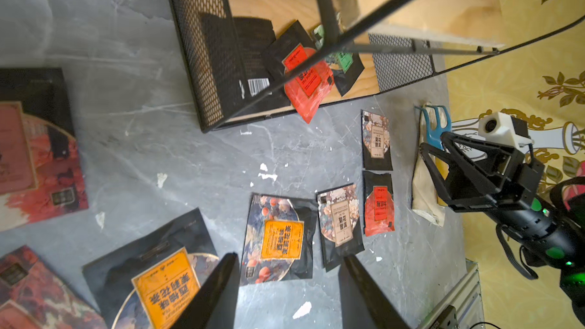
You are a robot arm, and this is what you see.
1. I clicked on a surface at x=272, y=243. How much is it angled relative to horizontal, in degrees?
5
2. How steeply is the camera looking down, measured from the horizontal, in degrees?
52
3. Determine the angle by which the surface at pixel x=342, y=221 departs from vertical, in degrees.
88
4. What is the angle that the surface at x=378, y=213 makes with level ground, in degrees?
6
